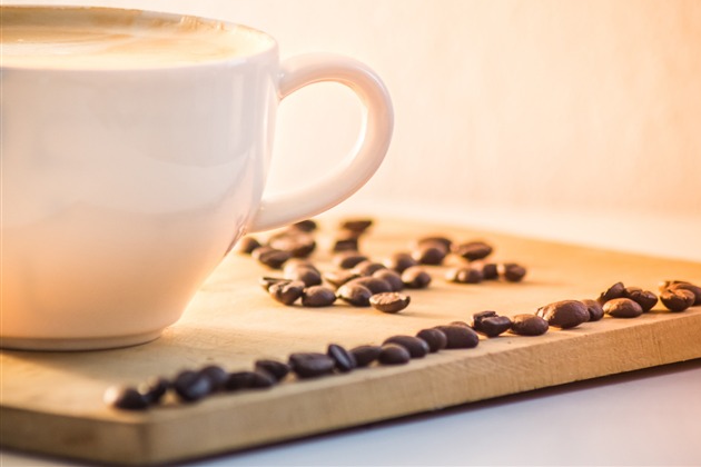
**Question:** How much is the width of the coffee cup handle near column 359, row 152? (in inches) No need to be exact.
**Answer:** 1 inch

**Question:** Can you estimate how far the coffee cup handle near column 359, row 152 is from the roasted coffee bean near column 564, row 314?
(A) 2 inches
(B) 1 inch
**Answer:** A

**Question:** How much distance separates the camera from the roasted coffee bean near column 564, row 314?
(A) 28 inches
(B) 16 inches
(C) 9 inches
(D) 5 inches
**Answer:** B

